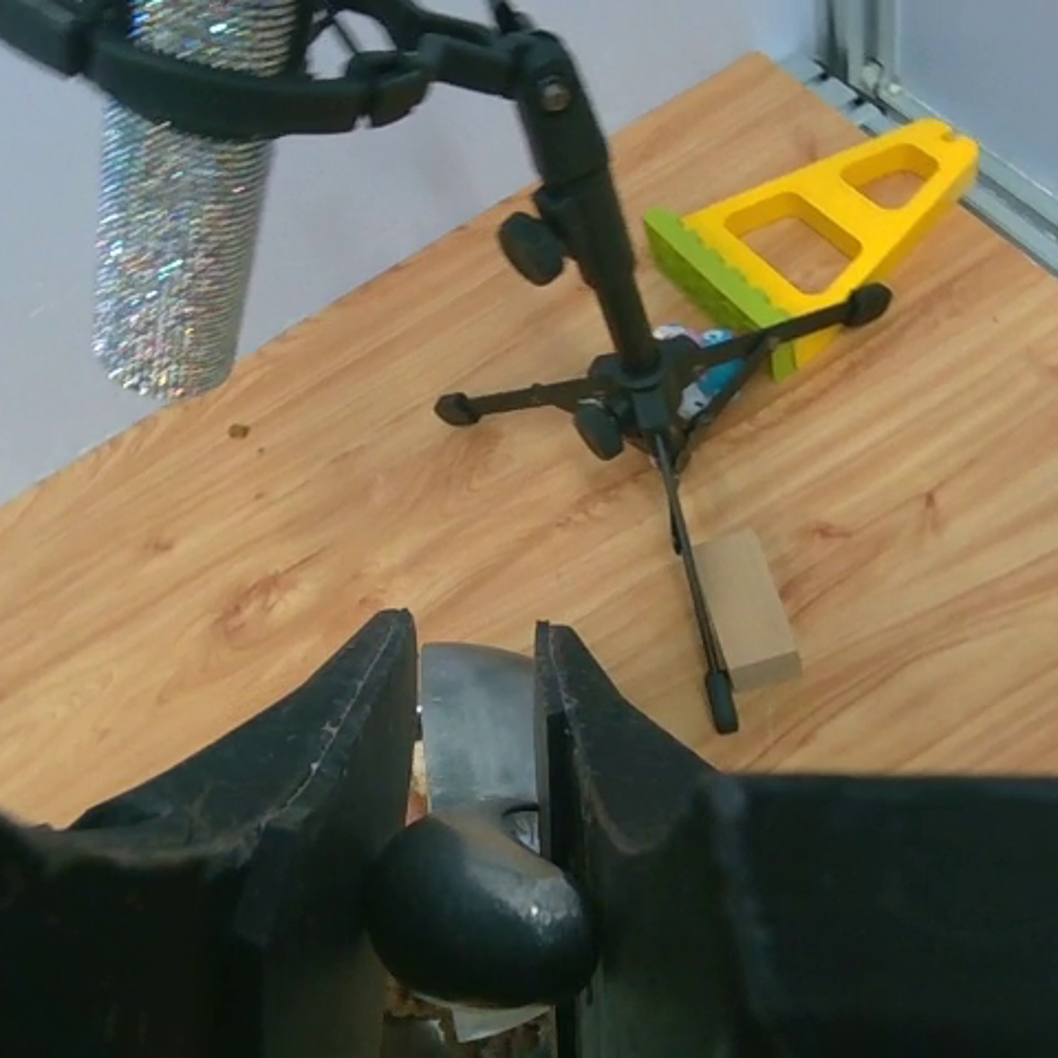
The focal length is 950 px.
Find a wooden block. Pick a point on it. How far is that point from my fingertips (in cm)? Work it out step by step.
Where the fingertips would meet: pixel (472, 638), depth: about 14.9 cm
Wooden block: pixel (730, 560), depth: about 33.8 cm
Forward = object depth - fingertip depth = 33.8 - 14.9 = 18.9 cm
Right of the fingertips: about 8.4 cm
Down from the fingertips: about -0.5 cm
Straight-line distance = sqrt(forward^2 + right^2 + down^2) = sqrt(18.9^2 + 8.4^2 + (-0.5)^2) = 20.7 cm
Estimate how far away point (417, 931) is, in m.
0.086
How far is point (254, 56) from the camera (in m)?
0.195
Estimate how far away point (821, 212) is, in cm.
41.8
